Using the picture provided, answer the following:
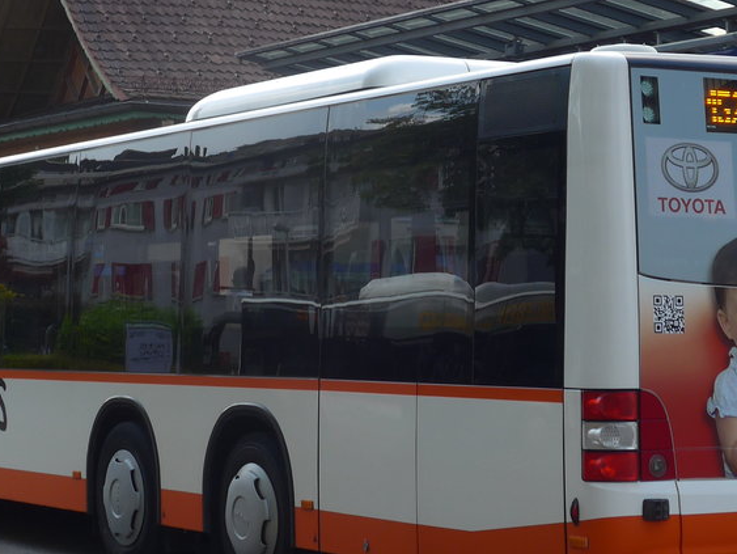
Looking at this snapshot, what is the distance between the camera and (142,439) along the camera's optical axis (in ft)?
40.9

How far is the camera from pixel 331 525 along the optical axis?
10.4 m

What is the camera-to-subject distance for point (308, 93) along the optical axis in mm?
11265

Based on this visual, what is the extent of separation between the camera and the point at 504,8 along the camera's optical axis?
2242 cm

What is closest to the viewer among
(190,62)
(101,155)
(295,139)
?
(295,139)

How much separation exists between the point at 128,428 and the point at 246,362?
5.57ft

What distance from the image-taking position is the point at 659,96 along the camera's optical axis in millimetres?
8930

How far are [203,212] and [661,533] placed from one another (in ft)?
14.0

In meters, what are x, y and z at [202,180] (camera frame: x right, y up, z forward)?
(-1.03, 0.60, 11.92)

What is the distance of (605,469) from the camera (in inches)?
338

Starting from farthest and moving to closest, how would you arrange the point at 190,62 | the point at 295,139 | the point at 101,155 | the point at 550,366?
1. the point at 190,62
2. the point at 101,155
3. the point at 295,139
4. the point at 550,366

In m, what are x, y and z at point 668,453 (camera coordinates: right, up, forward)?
(1.35, -0.79, 8.69)

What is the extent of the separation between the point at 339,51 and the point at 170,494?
13.7 metres

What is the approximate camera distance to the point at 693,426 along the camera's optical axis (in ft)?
28.8

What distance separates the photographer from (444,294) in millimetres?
9514

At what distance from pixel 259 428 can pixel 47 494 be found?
3.04 metres

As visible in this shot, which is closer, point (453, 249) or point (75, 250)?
point (453, 249)

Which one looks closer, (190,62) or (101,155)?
(101,155)

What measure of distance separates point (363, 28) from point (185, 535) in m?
12.2

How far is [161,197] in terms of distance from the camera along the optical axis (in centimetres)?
1234

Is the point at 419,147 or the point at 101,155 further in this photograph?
the point at 101,155

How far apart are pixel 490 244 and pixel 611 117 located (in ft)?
3.01

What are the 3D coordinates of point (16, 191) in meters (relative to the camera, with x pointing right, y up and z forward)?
(-2.63, 0.64, 14.42)
